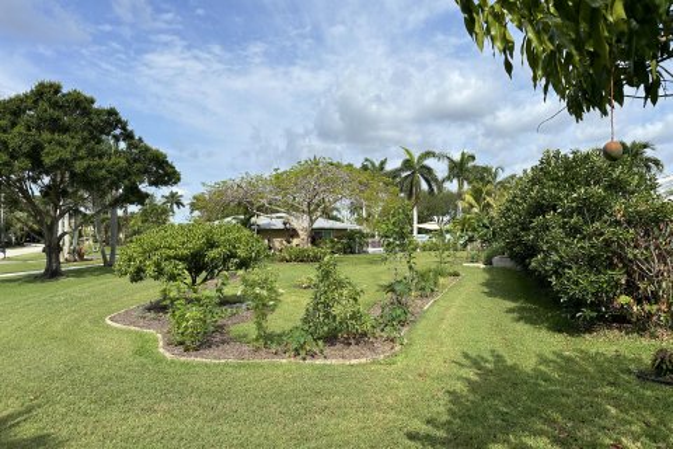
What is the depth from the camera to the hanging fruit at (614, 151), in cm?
262.9
